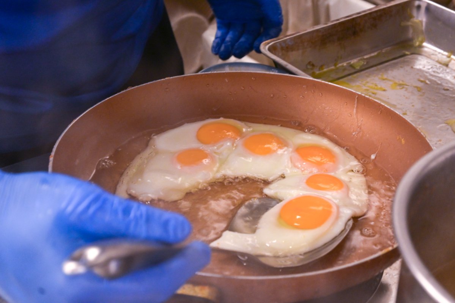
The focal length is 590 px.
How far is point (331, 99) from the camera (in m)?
0.485
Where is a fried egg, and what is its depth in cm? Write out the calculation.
Location: (290, 227)
Opposite edges: (212, 246), (351, 211)
Span in pixels = sqrt((351 - 212)**2 + (246 - 211)**2) = 143 px
True span ~ 10.0 cm
Depth = focal length * true span / span in pixels = 590 * 10.0 / 143 = 41.3 cm
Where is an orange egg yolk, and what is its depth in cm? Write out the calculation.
Location: (306, 212)
Opposite edges: (279, 214), (334, 209)
Span in pixels = sqrt((334 - 279)**2 + (214 - 209)**2) = 55 px
True span ~ 3.9 cm
Depth = focal length * true span / span in pixels = 590 * 3.9 / 55 = 41.8 cm
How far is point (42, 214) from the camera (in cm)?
30.9
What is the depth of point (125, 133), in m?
0.485
